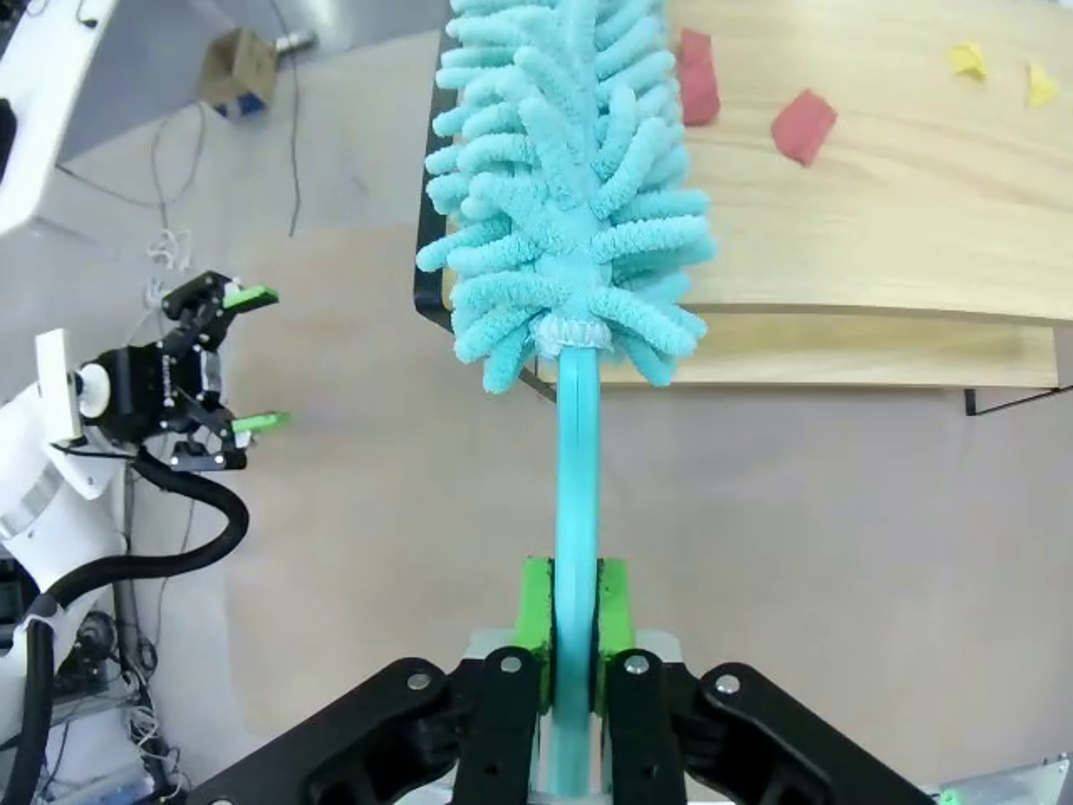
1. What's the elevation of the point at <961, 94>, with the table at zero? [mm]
0
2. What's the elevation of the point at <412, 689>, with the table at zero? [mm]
123
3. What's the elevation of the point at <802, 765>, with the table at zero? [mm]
128
